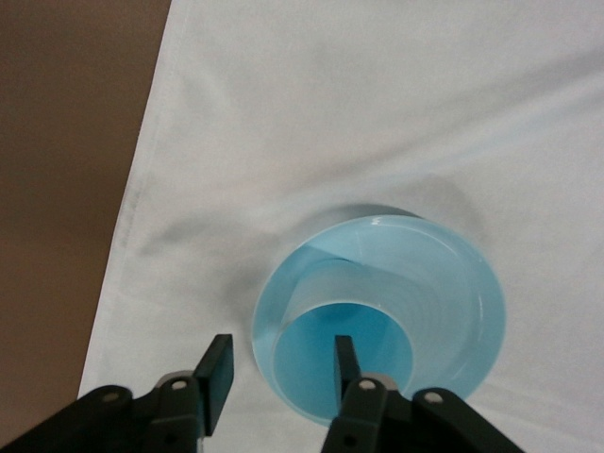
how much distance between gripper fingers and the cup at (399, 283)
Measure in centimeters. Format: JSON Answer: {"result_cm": 13.3}
